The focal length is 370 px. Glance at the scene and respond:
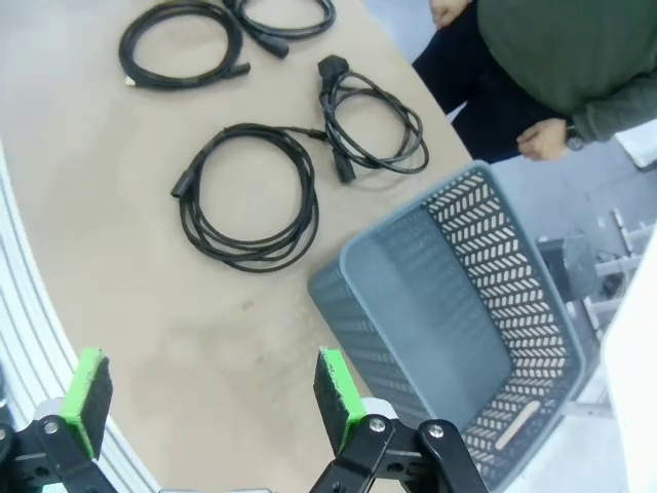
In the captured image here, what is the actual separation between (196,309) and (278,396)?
130mm

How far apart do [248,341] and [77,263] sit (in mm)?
219

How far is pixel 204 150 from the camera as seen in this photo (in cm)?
41.5

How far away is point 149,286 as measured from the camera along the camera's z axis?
1.256 feet

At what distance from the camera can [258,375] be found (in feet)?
1.270

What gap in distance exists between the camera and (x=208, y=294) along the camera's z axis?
1.319 ft

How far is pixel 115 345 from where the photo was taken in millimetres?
362

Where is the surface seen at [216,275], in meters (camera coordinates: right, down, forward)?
(-0.120, 0.020, 0.410)

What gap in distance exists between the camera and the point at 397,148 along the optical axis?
443 mm

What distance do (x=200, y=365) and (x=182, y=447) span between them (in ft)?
0.319

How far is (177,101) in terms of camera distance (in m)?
0.434

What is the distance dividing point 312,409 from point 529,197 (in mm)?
1607

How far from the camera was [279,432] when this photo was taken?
370 millimetres

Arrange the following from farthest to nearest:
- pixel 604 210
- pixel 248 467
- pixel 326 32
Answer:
pixel 604 210 > pixel 326 32 > pixel 248 467

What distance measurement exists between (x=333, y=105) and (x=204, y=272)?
0.859 feet

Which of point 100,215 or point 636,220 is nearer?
point 100,215

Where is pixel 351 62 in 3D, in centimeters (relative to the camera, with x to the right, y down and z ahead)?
(4.1, -27.6, 47.9)

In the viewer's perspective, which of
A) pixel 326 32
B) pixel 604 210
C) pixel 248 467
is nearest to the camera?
pixel 248 467

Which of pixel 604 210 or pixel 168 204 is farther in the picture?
pixel 604 210

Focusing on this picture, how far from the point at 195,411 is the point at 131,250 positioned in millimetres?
192

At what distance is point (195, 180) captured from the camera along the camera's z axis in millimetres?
414

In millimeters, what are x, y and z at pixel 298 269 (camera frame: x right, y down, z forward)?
(-27, 13, 414)

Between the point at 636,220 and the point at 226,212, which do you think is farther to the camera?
the point at 636,220
